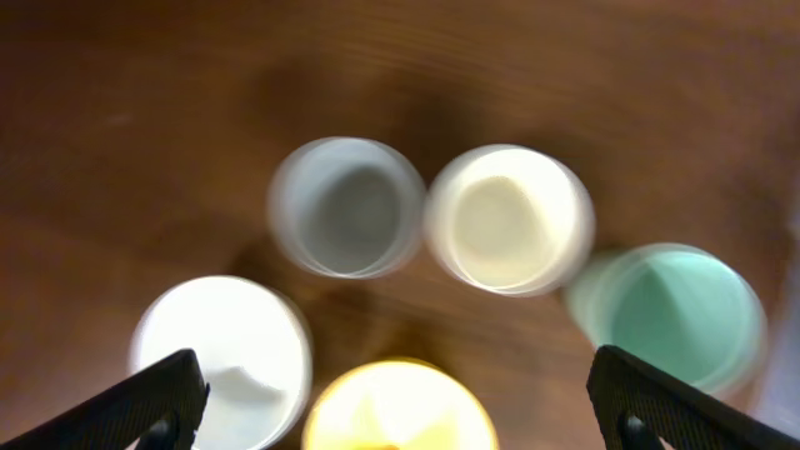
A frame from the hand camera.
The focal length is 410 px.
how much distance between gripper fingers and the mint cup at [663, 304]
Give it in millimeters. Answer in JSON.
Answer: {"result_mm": 248}
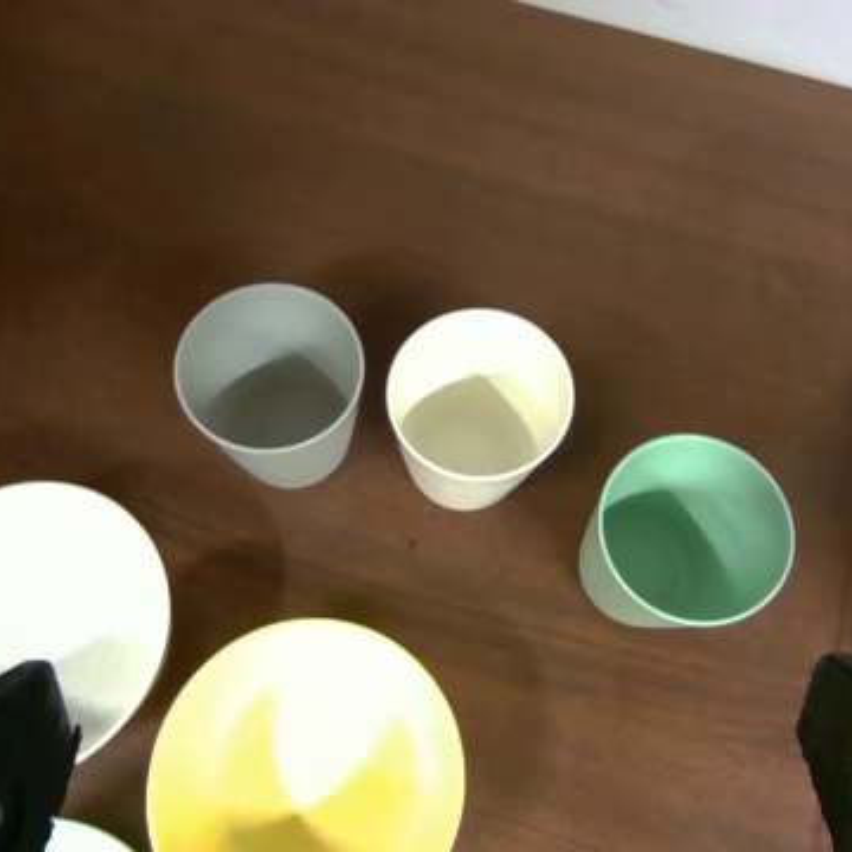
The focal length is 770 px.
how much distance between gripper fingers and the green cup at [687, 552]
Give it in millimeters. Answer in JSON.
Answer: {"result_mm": 302}
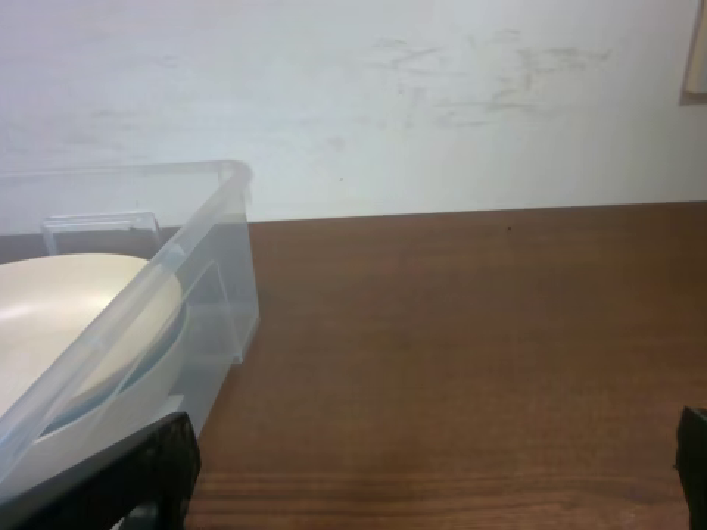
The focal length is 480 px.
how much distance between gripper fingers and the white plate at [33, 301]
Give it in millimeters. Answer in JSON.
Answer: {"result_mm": 406}
